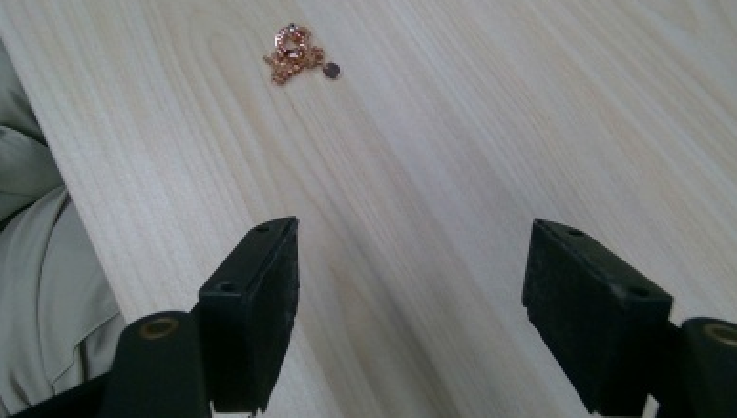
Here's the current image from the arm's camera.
- Which lies at the greater depth: pixel x=684, y=254 or pixel x=627, y=342? Return JSON.
- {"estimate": "pixel x=684, y=254"}
- What depth would a depth sensor at the camera report for the gold trinket located at x=296, y=54? (in m) Return JSON.
- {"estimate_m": 0.159}
- Straight-line distance, pixel x=472, y=195 to the gold trinket located at x=296, y=54? (in m) Return JSON.
- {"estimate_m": 0.085}
- So how far away from us is pixel x=146, y=77 in this picture? (in m) Return JSON.
- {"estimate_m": 0.157}
- From this vantage point, how far off is pixel x=298, y=155? (in m) Return JSON.
- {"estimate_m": 0.150}
- the depth at pixel x=472, y=195? (in m) Return JSON.
- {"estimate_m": 0.146}
- Distance of pixel x=533, y=73 relative to pixel x=684, y=254? (in m) Return JSON.
- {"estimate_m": 0.084}
- What's the length of the vector from pixel x=146, y=77 to pixel x=270, y=111? (in m) Return JSON.
- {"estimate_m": 0.050}
